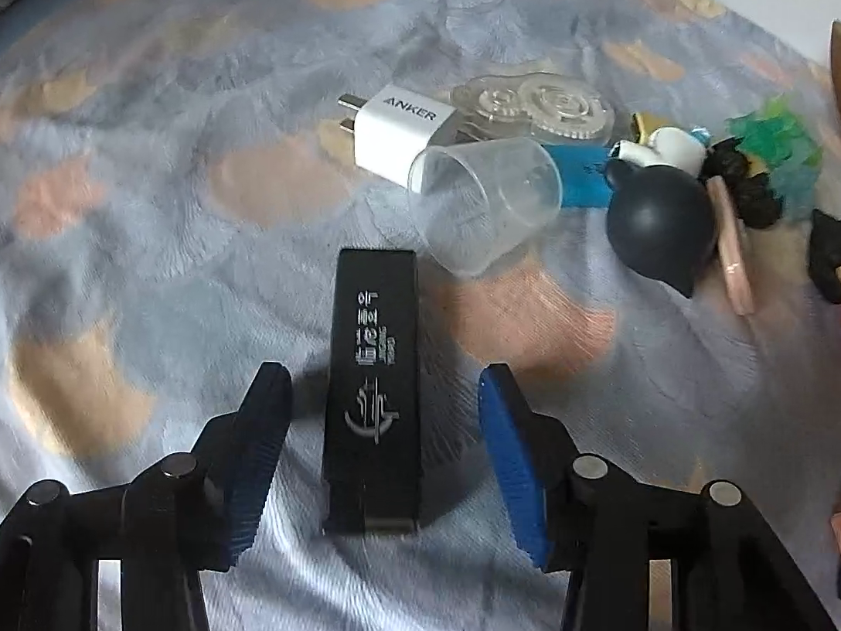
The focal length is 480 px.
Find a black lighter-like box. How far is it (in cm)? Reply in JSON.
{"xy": [375, 379], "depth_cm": 11.7}
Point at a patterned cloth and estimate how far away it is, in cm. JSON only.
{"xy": [116, 124], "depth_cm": 19.2}
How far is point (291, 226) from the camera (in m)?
0.160
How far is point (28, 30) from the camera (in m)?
0.278
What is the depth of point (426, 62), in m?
0.219
